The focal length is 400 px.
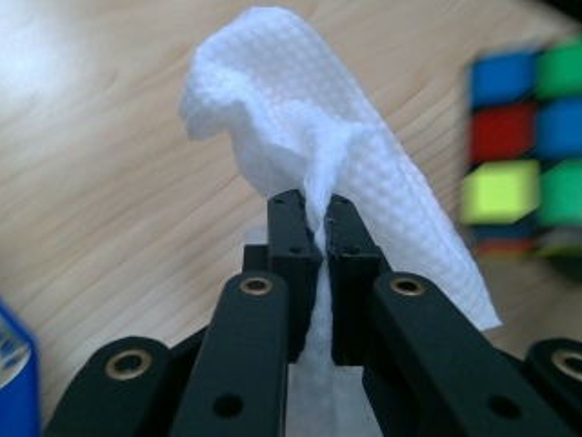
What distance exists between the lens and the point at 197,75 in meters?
0.120

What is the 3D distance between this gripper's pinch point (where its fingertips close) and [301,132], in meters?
0.029

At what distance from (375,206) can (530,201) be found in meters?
0.040

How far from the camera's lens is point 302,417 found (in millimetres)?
87

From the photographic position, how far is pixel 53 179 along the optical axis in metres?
0.169

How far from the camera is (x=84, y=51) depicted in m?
0.218

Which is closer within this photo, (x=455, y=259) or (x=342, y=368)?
(x=342, y=368)

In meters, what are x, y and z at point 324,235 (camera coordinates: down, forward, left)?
(0.004, 0.096, -0.008)

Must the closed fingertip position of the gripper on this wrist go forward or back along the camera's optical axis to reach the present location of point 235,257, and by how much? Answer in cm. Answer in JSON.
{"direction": "forward", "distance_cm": 5.6}

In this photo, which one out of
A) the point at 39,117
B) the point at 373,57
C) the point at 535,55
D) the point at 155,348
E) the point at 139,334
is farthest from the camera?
the point at 373,57

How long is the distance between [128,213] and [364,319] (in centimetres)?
12.3

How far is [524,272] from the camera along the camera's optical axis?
0.200 m

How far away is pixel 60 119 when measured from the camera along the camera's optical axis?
18.8 cm

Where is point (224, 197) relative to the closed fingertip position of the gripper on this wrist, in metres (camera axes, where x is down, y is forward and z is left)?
(-0.012, 0.072, 0.034)

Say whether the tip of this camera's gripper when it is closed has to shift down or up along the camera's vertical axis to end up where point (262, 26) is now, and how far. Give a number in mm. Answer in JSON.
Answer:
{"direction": "up", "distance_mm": 61}

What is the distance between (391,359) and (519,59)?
9.4 cm

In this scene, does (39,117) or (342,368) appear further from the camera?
(39,117)

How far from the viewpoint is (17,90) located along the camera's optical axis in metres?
0.192

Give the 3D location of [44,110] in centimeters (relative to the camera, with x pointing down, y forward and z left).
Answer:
(-5.4, 18.9, 12.3)

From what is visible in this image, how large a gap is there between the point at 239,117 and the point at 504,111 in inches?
2.99

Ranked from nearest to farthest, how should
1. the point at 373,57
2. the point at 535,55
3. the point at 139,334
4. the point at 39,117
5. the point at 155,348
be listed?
the point at 155,348
the point at 535,55
the point at 139,334
the point at 39,117
the point at 373,57

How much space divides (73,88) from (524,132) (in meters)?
0.205

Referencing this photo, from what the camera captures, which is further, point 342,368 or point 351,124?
point 351,124

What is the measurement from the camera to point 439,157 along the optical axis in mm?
235

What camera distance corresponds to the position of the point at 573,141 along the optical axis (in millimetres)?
106

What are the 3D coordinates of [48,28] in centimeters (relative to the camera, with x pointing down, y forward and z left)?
(-11.2, 22.2, 14.3)

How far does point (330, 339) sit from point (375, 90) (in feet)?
0.681
